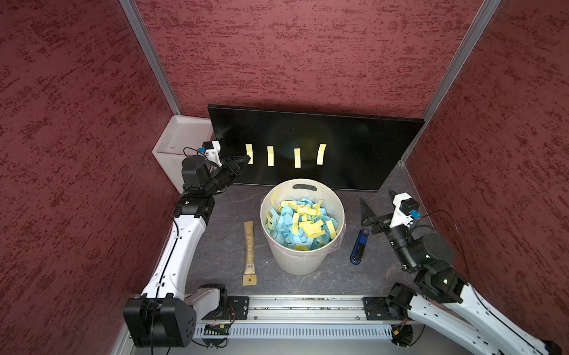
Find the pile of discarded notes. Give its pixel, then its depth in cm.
(302, 224), 70.1 cm
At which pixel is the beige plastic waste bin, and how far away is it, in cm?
(294, 261), 68.7 cm
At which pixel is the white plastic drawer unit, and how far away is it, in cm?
(181, 138), 96.6 cm
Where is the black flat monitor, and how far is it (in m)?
(352, 152), 1.157 m
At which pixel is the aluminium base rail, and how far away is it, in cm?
(263, 308), 76.1 cm
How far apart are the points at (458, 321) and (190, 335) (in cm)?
66.6
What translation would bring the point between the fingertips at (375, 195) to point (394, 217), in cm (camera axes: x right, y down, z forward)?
0.7, 4.5, -10.1
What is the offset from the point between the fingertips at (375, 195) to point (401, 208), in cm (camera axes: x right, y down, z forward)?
1.5, 2.0, -11.9
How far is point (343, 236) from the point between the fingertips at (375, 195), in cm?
15.7
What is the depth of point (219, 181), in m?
0.615
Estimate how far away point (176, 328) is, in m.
0.384
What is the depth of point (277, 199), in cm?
77.2
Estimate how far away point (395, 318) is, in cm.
71.9
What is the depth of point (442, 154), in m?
0.965
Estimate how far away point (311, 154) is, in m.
0.714
